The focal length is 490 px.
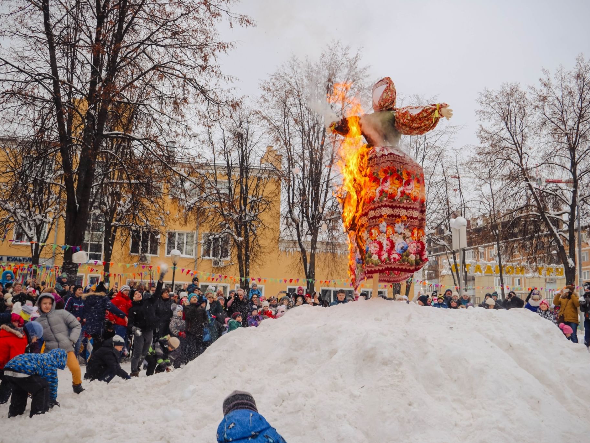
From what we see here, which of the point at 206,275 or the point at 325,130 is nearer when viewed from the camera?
the point at 325,130

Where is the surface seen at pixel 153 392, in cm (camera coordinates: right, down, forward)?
(-217, 263, 762)

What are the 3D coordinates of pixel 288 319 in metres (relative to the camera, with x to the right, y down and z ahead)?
(-0.10, 1.67, 8.43)

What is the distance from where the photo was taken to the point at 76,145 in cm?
1241

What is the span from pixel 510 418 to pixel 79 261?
10240mm

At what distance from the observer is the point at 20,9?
1138cm

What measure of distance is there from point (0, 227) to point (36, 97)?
910 cm

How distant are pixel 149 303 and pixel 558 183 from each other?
2090 cm

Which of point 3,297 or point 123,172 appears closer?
point 3,297

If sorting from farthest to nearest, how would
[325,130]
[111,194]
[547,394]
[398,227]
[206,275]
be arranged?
1. [206,275]
2. [325,130]
3. [111,194]
4. [398,227]
5. [547,394]

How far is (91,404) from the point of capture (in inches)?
291

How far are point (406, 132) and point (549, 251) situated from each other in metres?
19.4

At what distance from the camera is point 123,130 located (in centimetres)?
1381

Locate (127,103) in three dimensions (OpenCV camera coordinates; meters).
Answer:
(-4.02, -2.85, 11.96)

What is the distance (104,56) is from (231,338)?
8.19 metres

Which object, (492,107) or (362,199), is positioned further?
(492,107)

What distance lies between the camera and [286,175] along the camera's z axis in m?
22.2

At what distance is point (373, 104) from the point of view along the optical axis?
8.30 meters

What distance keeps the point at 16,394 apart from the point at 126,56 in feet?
27.1

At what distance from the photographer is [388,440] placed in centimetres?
511

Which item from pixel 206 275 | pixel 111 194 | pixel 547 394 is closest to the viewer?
pixel 547 394

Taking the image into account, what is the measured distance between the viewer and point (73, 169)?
14513mm

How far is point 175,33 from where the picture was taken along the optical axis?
1242 centimetres
